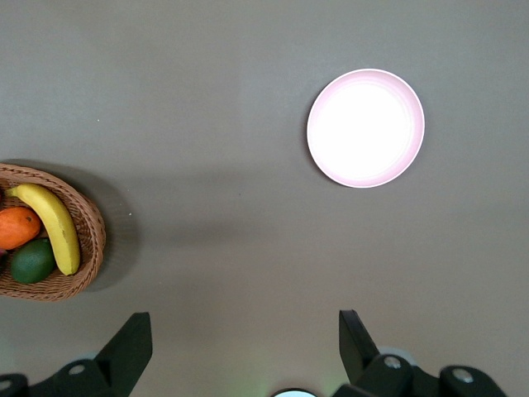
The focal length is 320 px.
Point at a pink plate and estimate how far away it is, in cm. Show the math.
Position in the image: (366, 117)
Opposite edges: (366, 69), (366, 187)
Span in the image = 187 − 69 = 118 px
Real span ≈ 19.7 cm
Depth = focal length × real span / span in the image = 320 × 19.7 / 118 = 53.4 cm
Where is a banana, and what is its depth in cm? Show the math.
Position in the image: (55, 218)
Opposite edges: (23, 183), (79, 262)
Span in the image = √((79 − 23)² + (262 − 183)²) = 97 px
Real span ≈ 16.9 cm
Depth = focal length × real span / span in the image = 320 × 16.9 / 97 = 55.8 cm
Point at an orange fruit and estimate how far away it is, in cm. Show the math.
Position in the image: (19, 221)
Opposite edges: (20, 207), (20, 246)
Span in the image = 246 − 207 = 39 px
Real span ≈ 6.8 cm
Depth = focal length × real span / span in the image = 320 × 6.8 / 39 = 55.8 cm
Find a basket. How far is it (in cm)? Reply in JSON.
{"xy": [58, 287], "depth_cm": 58.8}
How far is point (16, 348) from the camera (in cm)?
67.9
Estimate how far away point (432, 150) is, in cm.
56.6
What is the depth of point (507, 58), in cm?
53.1
